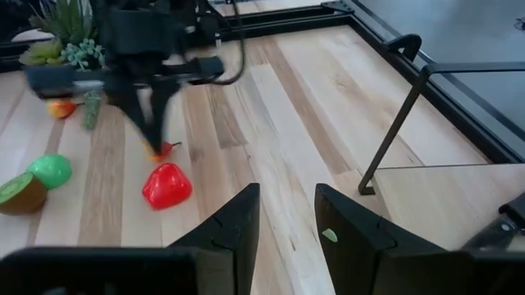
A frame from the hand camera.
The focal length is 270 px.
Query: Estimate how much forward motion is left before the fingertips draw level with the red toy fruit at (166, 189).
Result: 17.8 cm
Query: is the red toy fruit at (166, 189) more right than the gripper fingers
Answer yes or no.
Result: no
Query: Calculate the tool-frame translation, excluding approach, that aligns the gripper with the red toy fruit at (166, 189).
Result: 12.3 cm left; 9.8 cm down
